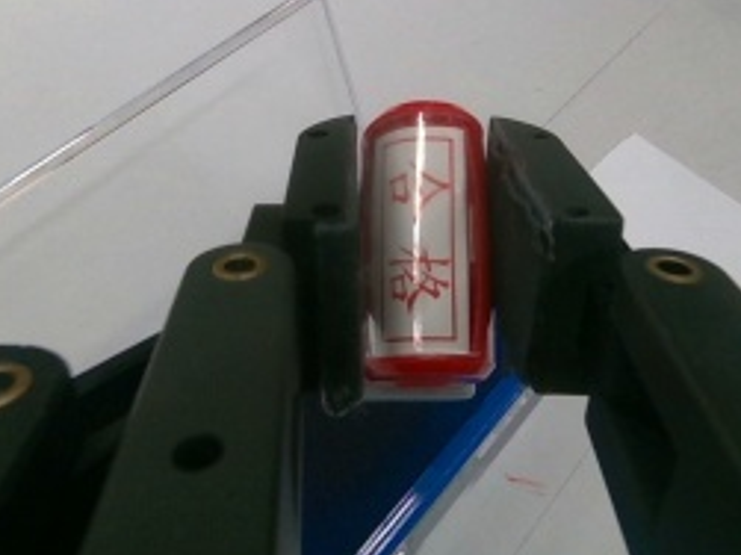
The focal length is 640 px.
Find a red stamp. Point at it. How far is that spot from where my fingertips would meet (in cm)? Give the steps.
Where the fingertips would meet: pixel (406, 205), depth ~ 10.8 cm
Red stamp: pixel (426, 240), depth ~ 10.4 cm
Forward = object depth - fingertip depth = 10.4 - 10.8 = -0.4 cm
Right of the fingertips ~ 0.3 cm
Down from the fingertips ~ 0.6 cm
Total distance = sqrt(forward**2 + right**2 + down**2) = sqrt((-0.4)**2 + 0.3**2 + 0.6**2) = 0.8 cm
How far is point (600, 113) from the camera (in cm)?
29.1
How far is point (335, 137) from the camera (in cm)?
10.8
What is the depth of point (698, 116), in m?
0.294
